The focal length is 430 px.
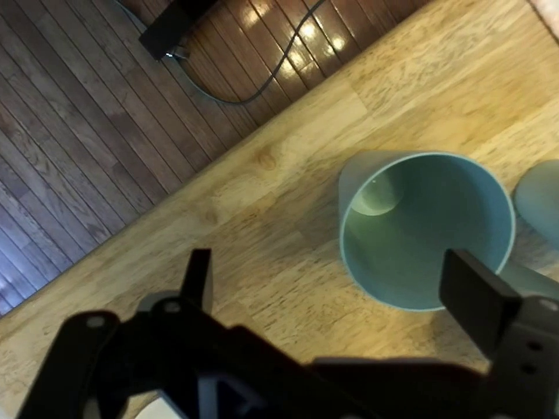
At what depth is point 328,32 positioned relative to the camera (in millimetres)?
1191

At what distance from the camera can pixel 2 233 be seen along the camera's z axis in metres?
1.357

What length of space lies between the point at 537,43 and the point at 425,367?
1.032ft

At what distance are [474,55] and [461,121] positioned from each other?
0.156 feet

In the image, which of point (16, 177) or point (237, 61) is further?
point (16, 177)

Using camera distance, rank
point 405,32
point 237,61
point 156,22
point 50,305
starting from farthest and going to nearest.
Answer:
point 237,61 > point 156,22 > point 50,305 > point 405,32

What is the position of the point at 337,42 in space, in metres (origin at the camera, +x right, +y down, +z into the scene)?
(0.158, -0.463, 1.200)

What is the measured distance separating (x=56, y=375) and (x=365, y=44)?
1.253 metres

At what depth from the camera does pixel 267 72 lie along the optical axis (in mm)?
1219

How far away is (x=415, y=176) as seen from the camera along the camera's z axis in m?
0.338

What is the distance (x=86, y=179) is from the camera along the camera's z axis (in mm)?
1309

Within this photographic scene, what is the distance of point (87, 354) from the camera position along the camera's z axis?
0.092 meters

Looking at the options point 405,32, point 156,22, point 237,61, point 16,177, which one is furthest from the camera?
point 16,177

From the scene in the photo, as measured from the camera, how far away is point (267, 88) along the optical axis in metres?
1.230

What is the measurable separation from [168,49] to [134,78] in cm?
20.7

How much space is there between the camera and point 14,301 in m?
1.431

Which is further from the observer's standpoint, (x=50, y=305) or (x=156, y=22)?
(x=156, y=22)

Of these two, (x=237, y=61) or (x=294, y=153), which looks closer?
(x=294, y=153)

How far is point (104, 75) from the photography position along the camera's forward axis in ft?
3.972

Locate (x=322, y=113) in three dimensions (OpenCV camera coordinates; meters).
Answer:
(0.033, -0.075, 0.337)

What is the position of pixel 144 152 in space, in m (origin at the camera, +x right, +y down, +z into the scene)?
(-0.415, -0.174, 1.284)

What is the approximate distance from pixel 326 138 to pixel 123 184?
110.7 cm

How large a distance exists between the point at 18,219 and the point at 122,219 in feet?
1.141
